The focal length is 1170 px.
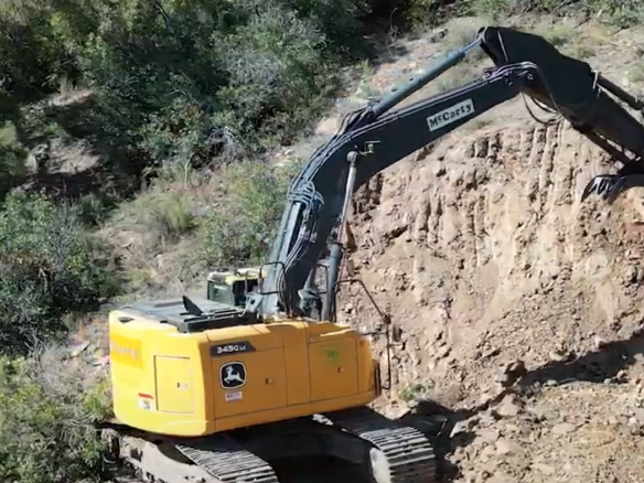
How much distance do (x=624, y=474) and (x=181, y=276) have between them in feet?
23.9

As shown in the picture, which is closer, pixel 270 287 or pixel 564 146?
pixel 270 287

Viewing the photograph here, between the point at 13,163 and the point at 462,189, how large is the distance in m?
7.58

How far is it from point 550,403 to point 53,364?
595 cm

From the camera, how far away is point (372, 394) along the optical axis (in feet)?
33.5

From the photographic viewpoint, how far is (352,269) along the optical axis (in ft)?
45.1

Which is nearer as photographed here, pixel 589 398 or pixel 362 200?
pixel 589 398

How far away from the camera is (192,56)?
20.1 metres

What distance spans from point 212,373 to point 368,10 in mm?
12712

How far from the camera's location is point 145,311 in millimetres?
10434

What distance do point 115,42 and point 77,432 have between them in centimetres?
1078

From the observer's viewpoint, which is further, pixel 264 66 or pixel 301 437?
pixel 264 66

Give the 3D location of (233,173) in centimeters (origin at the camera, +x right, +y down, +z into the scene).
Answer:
(-131, -99, 1708)

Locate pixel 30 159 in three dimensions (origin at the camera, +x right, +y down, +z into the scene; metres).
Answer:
(-4.89, -1.38, 19.34)

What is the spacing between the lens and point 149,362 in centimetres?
955

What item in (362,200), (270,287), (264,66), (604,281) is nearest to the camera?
(270,287)

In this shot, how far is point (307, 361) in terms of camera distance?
31.8 ft

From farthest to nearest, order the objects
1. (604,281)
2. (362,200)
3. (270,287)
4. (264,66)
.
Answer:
1. (264,66)
2. (362,200)
3. (604,281)
4. (270,287)

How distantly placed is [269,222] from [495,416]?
513cm

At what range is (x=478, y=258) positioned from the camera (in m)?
13.1

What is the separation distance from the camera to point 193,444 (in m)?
9.75

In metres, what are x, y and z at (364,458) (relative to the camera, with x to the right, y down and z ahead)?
(0.35, 1.84, 10.04)

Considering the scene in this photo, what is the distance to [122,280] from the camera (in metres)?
15.6
